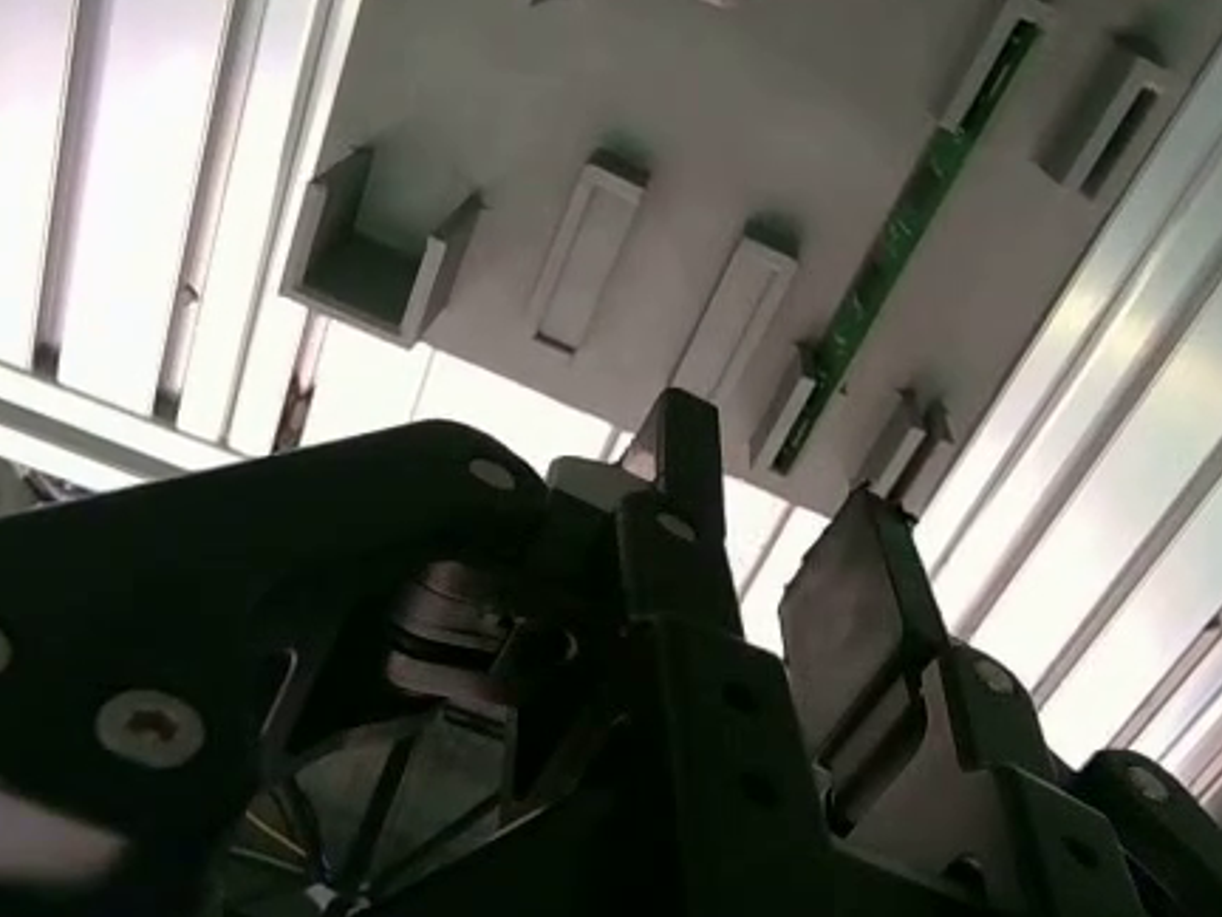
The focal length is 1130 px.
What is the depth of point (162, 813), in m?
0.066
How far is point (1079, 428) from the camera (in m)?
0.355
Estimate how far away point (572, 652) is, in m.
0.114
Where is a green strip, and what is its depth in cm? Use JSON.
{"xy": [934, 174], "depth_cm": 29.4}
